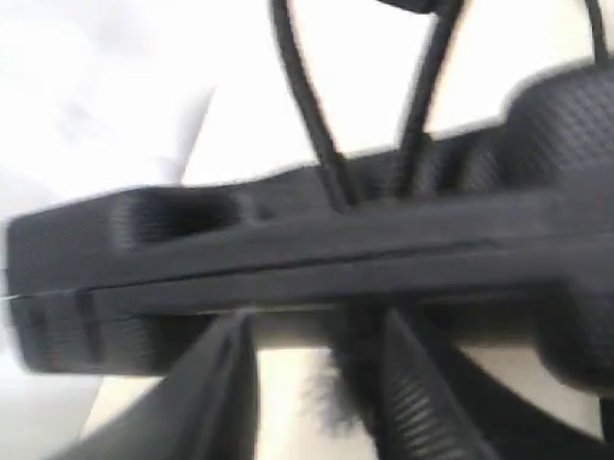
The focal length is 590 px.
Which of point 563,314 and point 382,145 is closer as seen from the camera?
point 563,314

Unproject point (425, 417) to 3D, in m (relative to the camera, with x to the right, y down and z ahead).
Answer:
(0.015, 0.024, 0.076)

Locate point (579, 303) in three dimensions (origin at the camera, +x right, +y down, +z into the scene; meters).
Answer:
(0.043, 0.012, 0.096)

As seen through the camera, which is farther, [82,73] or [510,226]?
[82,73]

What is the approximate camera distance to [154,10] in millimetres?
517

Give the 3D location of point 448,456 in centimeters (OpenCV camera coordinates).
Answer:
(1.5, 2.4, 6.5)

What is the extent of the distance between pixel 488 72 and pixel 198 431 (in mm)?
342

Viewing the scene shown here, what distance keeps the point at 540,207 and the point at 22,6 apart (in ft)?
1.465

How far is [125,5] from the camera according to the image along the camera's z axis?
1.629 ft

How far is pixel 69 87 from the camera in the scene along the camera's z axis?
1.547 ft

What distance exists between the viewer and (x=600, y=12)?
1.089ft

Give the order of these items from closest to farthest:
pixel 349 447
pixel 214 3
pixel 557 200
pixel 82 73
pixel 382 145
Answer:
pixel 557 200 < pixel 349 447 < pixel 382 145 < pixel 82 73 < pixel 214 3

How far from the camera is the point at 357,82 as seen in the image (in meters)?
0.442

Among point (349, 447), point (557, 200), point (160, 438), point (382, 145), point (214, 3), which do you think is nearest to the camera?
point (160, 438)

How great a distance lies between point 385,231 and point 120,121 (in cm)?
44.1

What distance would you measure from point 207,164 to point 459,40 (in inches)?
9.59

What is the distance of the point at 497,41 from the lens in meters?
0.371

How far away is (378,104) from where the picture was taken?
16.55 inches

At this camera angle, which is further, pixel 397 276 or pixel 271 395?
pixel 271 395

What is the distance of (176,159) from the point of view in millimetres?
552

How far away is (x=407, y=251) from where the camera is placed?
11.1 centimetres

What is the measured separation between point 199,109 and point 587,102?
19.70 inches
